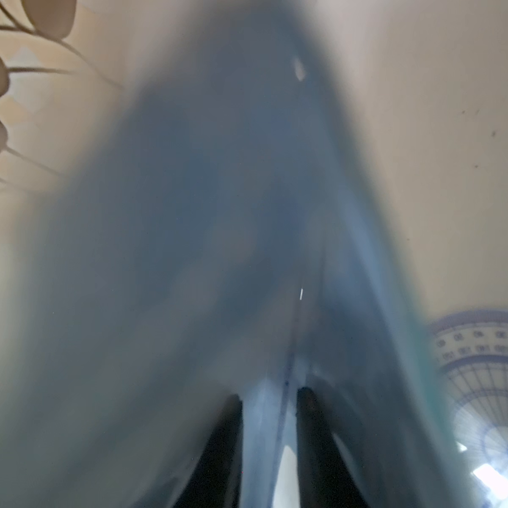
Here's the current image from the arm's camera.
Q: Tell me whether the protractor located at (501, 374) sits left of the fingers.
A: No
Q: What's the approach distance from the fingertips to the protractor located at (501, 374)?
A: About 0.6 centimeters
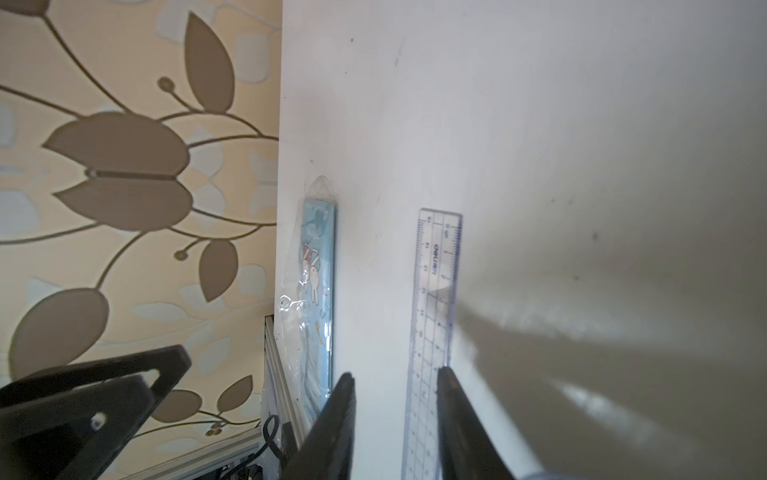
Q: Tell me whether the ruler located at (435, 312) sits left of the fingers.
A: No
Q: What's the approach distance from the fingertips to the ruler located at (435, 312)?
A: About 3.1 centimeters
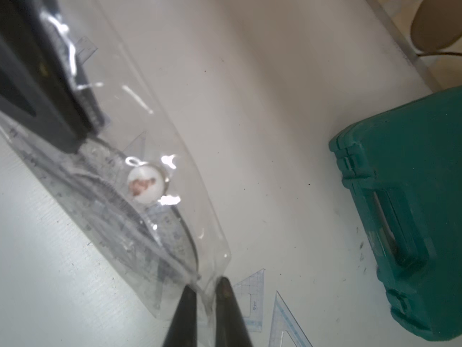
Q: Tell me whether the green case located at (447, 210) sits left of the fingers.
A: No
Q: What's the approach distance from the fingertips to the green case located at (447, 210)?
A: About 16.2 centimeters
